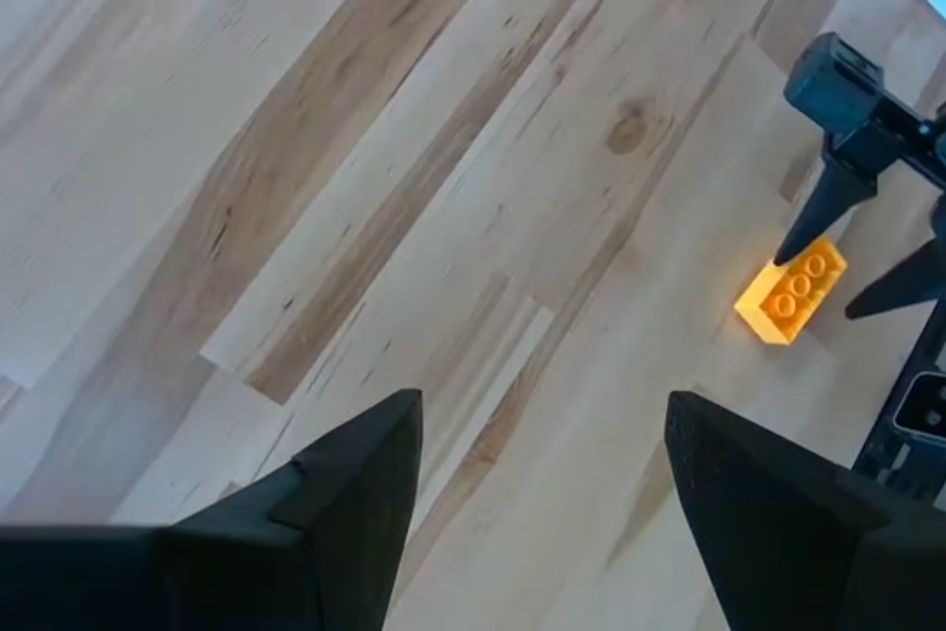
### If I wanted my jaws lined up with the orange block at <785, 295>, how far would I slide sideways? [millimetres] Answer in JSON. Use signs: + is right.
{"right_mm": 152}

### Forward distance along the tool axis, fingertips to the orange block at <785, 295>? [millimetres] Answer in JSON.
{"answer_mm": 215}

